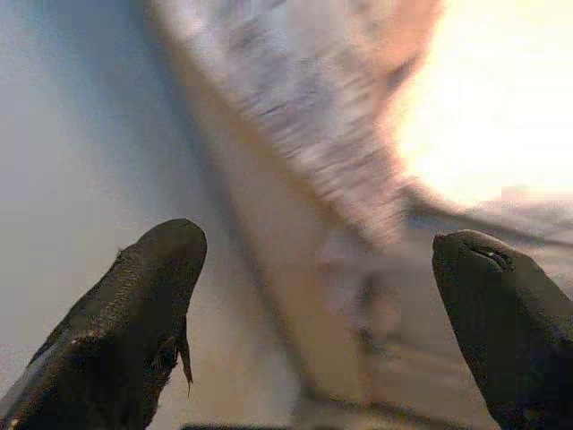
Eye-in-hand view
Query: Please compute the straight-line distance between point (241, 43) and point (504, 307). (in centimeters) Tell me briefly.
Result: Around 22.7 cm.
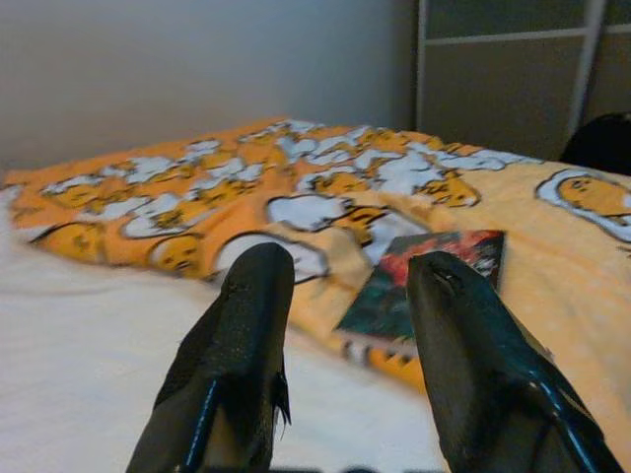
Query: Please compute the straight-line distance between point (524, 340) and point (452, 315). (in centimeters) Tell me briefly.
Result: Around 1.3 cm.
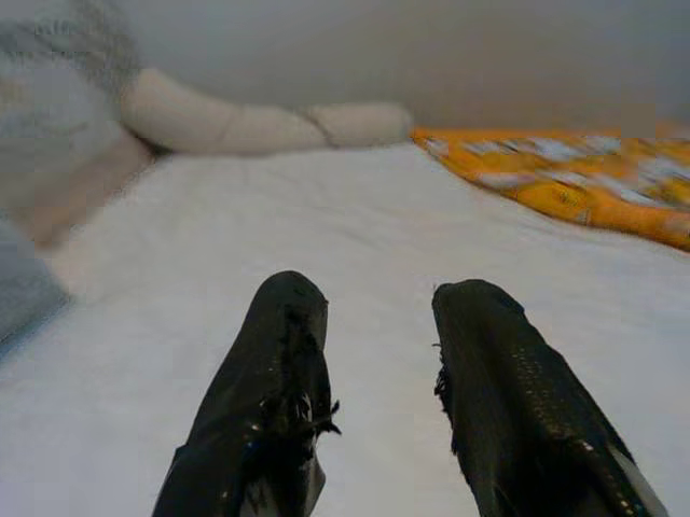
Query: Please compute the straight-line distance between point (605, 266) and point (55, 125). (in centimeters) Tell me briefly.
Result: Around 92.5 cm.
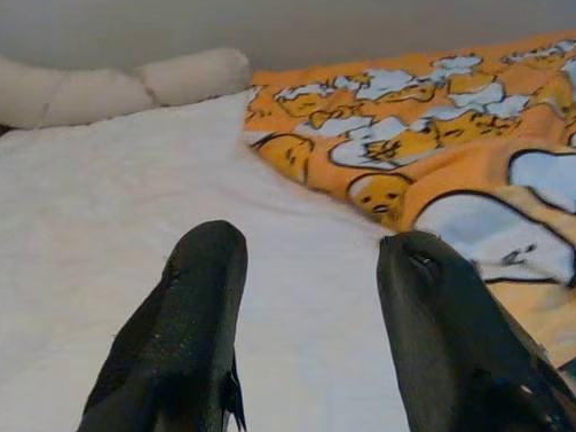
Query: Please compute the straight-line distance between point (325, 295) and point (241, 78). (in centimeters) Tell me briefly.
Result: Around 85.4 cm.
